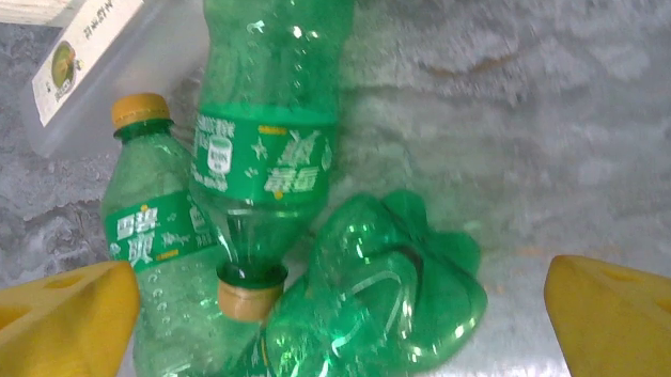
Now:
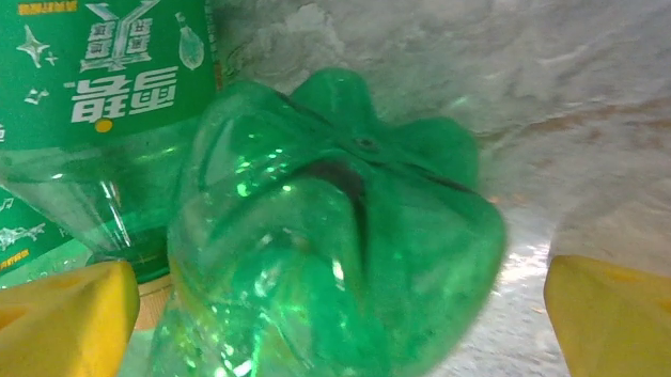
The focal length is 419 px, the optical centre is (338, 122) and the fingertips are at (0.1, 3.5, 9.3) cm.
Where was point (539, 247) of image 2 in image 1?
[503, 323]
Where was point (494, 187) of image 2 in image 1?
[487, 279]
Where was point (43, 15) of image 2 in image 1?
[268, 132]
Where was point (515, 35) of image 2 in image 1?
[513, 195]
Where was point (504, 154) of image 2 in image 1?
[496, 261]
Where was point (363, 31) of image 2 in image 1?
[426, 167]
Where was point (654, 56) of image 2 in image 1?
[584, 227]
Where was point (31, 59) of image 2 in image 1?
[255, 153]
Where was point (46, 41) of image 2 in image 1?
[265, 145]
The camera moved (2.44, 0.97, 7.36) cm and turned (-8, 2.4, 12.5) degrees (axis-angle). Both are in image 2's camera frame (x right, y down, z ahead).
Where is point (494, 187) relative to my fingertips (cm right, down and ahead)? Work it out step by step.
Match in image 1: (487, 279)
Lens distortion: small
With the camera's turn undone = (487, 279) rotated by (8, -2.4, -12.5) degrees = (485, 182)
Parallax in x = 485 − 494 = -9 px, too small to triangulate
Depth ≈ 9.9 cm
Right of the camera = (x − centre x) × depth ÷ focal length = (494 − 338) × 9.9 ÷ 419 = 3.7 cm
Down from the camera = (y − centre y) × depth ÷ focal length = (187 − 122) × 9.9 ÷ 419 = 1.5 cm
From the fingertips = (right, down, depth) − fingertips = (3.7, 1.5, 9.9) − (0.1, 3.5, 9.3) = (3.6, -2.0, 0.6) cm
Between the fingers? maybe
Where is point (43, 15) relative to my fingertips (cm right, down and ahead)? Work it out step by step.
Match in image 1: (268, 132)
Lens distortion: small
With the camera's turn undone = (268, 132) rotated by (8, -2.4, -12.5) degrees = (247, 91)
Parallax in x = 247 − 43 = 204 px
Pixels from centre = 247 − 338 = -91 px
Depth = (focal length × move right − pixels from centre × move ahead) ÷ parallax = (419 × 2.44 − (-91) × 7.36) ÷ 204 = (1022.36 − (-669.76)) ÷ 204 = 1692.12 ÷ 204 = 8.3 cm
Right of the camera = (x − centre x) × depth ÷ focal length = (43 − 338) × 8.3 ÷ 419 = -5.8 cm
Down from the camera = (y − centre y) × depth ÷ focal length = (15 − 122) × 8.3 ÷ 419 = -2.1 cm
From the fingertips = (right, down, depth) − fingertips = (-5.8, -2.1, 8.3) − (0.1, 3.5, 9.3) = (-5.9, -5.6, -1.0) cm
Between the fingers? no
